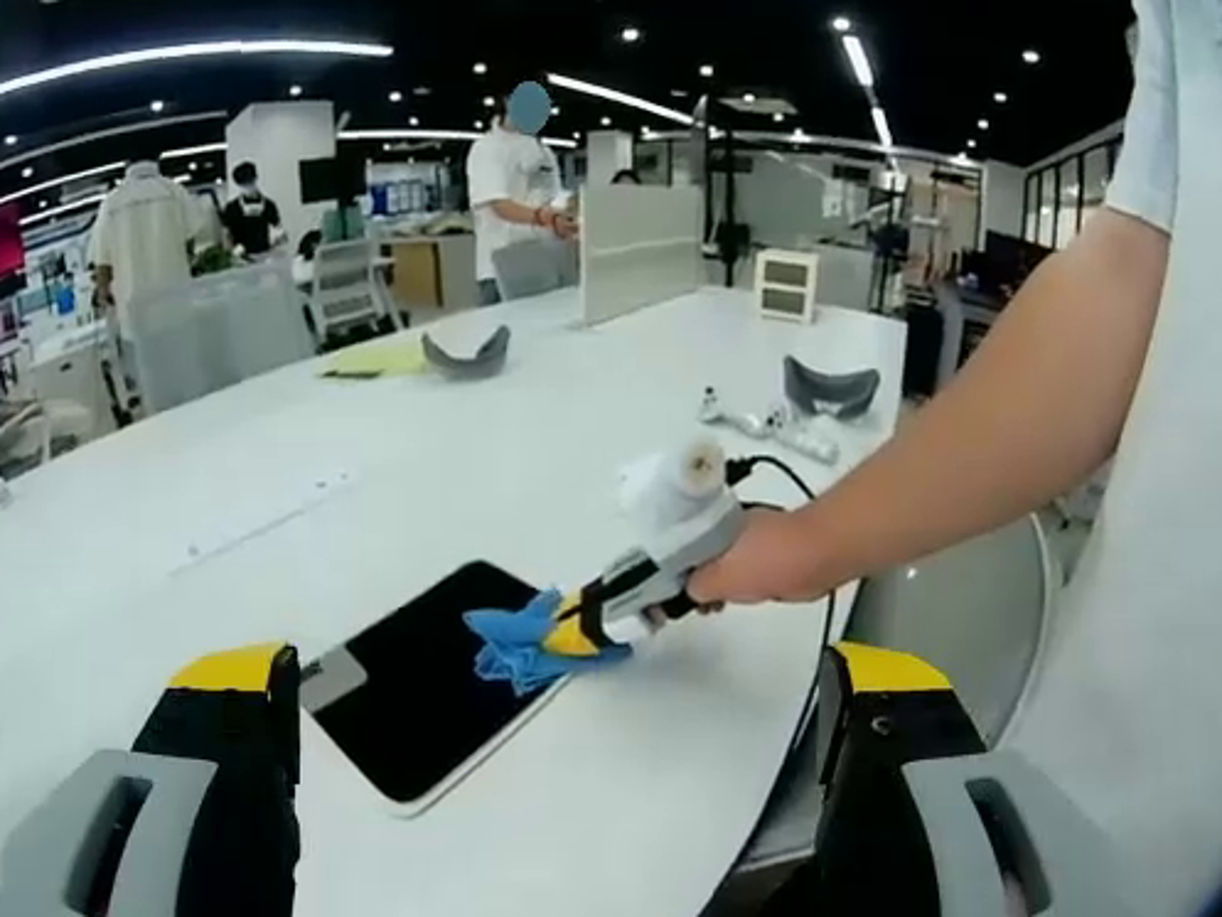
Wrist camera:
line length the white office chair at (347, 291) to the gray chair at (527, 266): 176.7 cm
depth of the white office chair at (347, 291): 308.5 cm
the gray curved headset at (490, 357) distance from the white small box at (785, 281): 95.8 cm
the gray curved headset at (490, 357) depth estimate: 103.3 cm
